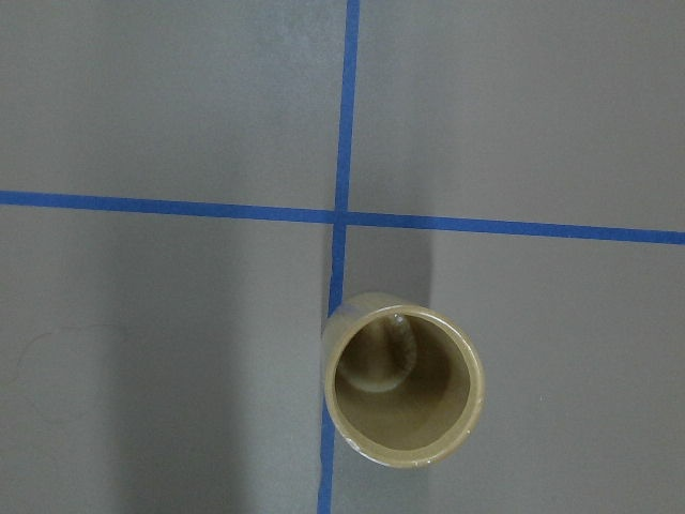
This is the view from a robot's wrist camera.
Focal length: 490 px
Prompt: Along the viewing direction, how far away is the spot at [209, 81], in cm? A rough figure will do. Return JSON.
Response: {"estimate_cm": 37}

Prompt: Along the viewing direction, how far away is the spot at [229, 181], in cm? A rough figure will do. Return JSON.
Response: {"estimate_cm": 37}

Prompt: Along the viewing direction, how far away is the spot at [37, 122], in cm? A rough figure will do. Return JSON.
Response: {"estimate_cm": 36}

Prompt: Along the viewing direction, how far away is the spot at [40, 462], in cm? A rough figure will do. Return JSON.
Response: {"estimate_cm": 36}

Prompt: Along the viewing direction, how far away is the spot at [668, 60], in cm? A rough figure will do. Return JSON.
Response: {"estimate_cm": 40}

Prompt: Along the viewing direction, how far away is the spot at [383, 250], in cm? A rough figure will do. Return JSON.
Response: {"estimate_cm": 38}

